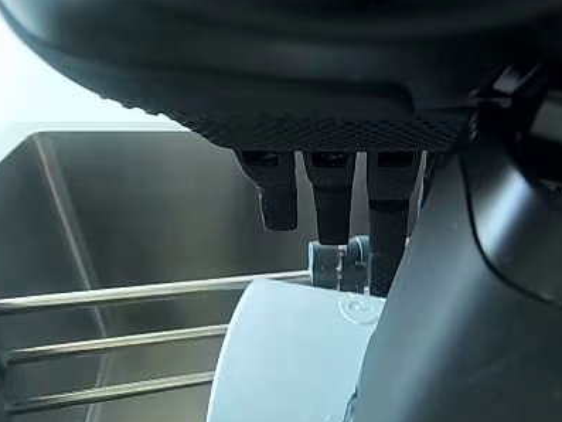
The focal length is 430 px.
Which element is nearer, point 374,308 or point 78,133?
point 374,308

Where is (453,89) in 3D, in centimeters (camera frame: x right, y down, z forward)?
(2.6, -1.8, 6.1)

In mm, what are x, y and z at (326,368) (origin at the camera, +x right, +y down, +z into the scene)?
(14, 48, 127)

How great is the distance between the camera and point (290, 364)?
0.128m

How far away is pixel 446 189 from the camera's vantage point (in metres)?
0.071

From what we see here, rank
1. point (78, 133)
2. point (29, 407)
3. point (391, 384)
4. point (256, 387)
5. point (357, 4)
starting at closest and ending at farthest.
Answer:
point (357, 4)
point (391, 384)
point (256, 387)
point (29, 407)
point (78, 133)

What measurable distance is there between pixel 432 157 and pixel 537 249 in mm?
40

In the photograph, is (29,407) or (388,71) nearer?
(388,71)

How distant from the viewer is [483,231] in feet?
0.200

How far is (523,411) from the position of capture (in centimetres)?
6.8

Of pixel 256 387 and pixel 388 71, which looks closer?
pixel 388 71

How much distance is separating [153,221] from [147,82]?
1.059ft

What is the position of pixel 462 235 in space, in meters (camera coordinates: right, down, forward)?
(0.029, 0.004, 0.065)

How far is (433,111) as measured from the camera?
0.068m

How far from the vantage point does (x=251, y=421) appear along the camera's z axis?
12.8 cm

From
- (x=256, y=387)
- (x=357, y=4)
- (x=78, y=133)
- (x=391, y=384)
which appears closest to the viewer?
(x=357, y=4)

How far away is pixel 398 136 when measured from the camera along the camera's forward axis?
3.15 inches

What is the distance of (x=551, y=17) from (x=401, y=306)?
56 millimetres

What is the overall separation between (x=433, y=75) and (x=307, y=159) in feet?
0.230

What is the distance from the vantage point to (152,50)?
2.42 inches

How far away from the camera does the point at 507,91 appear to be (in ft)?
0.198

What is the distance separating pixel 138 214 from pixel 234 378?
26.8cm
